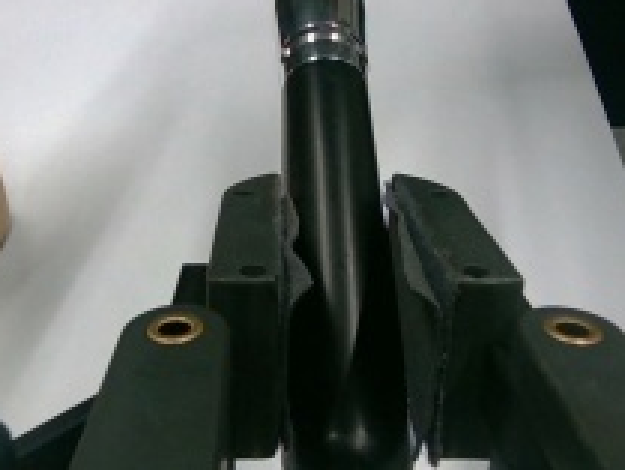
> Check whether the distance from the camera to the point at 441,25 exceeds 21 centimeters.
Yes.
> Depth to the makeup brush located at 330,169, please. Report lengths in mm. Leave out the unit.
111
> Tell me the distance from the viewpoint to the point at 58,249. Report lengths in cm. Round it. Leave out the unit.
24
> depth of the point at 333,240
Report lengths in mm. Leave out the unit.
103
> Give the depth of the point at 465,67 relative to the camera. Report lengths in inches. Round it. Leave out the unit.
14
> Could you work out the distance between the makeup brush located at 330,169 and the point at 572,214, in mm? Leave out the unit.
183
